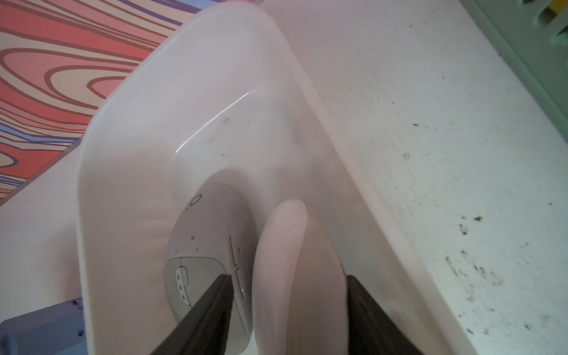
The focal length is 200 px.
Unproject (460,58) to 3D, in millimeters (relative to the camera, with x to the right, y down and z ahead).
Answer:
(109, -68, 123)

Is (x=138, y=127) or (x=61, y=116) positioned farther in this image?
(x=61, y=116)

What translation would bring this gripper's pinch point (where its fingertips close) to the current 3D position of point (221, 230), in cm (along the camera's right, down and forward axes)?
(-3.8, -2.0, 2.2)

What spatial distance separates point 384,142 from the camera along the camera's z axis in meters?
0.132

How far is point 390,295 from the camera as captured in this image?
112 millimetres

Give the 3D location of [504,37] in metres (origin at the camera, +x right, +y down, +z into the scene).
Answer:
(0.124, -0.073, 0.112)

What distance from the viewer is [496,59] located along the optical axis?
0.117 meters

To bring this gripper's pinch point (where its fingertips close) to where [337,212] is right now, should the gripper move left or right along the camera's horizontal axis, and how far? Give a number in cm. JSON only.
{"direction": "right", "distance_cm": 3.5}

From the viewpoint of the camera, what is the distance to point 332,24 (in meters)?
0.158

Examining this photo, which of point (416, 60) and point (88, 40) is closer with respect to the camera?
point (416, 60)

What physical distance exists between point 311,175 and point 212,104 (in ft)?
0.347

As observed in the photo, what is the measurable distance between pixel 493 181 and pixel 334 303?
0.111 meters

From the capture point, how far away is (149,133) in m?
0.170

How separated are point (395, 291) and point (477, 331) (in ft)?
0.137

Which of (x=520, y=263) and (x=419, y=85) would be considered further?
(x=419, y=85)

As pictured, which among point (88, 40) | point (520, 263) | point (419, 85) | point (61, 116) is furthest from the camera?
point (61, 116)

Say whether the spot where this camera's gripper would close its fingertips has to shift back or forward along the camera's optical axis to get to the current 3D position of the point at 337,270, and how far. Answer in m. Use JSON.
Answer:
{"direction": "back", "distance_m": 0.017}

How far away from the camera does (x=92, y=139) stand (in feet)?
0.457

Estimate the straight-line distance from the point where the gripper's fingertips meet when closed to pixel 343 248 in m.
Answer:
0.052

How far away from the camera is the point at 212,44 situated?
0.461 feet

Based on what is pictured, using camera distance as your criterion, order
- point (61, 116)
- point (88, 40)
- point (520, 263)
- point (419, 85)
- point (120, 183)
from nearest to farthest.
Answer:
1. point (520, 263)
2. point (419, 85)
3. point (120, 183)
4. point (88, 40)
5. point (61, 116)

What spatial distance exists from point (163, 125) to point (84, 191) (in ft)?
0.234

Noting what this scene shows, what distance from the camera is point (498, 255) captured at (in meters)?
0.104

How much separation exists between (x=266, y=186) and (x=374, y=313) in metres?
0.103

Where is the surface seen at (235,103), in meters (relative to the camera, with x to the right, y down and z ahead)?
(-0.043, -0.058, 0.173)

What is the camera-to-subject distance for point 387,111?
13.4 cm

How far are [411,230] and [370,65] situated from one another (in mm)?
108
